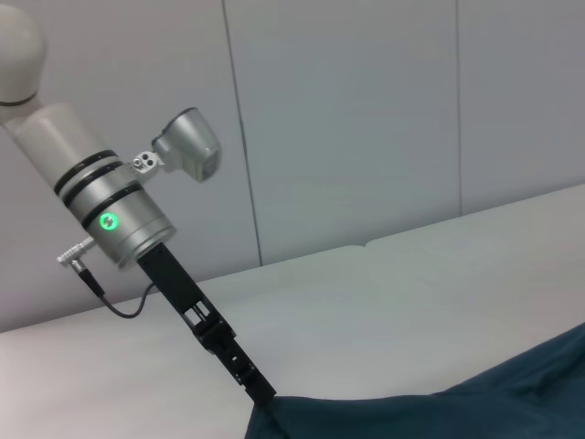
The distance from the camera to the spot at pixel (83,404) is 22 inches.
Measured from the camera, the spot at pixel (479,280) is 29 inches away.
From the viewpoint of this photo, the spot at pixel (520,170) is 40 inches away.
The nearer to the camera, of the spot at pixel (286,219) and the spot at pixel (138,129), is the spot at pixel (138,129).
The spot at pixel (268,158) appears at a camera distance of 33 inches.
Judging by eye, the spot at pixel (149,409) is 21 inches from the camera.
Measured in 3D, the distance from the spot at pixel (520,170) to the spot at pixel (138,129) is 27 inches.
